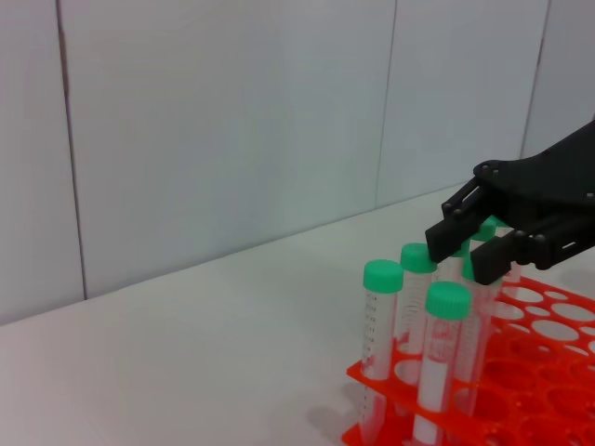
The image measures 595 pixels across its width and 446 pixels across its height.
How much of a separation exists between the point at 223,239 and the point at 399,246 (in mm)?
202

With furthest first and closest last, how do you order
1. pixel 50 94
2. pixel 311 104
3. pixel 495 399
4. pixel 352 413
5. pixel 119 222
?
pixel 311 104 → pixel 119 222 → pixel 50 94 → pixel 352 413 → pixel 495 399

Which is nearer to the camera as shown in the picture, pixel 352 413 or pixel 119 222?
pixel 352 413

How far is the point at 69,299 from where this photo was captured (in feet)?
1.61

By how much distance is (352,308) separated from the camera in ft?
1.67

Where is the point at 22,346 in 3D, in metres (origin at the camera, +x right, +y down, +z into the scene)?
(-0.204, 0.092, 0.435)

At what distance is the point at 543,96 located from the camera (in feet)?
3.02

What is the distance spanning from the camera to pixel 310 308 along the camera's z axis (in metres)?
0.51

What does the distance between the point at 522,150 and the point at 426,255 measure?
2.348 ft

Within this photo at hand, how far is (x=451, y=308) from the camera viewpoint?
28.7 cm

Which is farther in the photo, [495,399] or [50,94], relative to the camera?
[50,94]

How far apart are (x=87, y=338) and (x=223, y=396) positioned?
0.13 meters

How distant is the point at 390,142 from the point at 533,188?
0.43 metres

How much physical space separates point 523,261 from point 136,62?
0.33 metres

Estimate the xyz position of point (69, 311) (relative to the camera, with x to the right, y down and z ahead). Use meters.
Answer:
(-0.189, 0.074, 0.485)

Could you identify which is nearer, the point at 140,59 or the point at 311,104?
the point at 140,59

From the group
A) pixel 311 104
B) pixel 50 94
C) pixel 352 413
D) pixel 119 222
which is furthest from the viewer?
pixel 311 104

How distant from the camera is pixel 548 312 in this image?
42.4 cm

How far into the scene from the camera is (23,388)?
0.39 m

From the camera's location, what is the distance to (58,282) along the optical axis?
0.48m

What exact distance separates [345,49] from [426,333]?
0.40m

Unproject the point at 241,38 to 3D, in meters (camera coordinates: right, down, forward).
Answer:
(-0.046, -0.171, 0.521)

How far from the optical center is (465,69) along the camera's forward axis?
777 mm
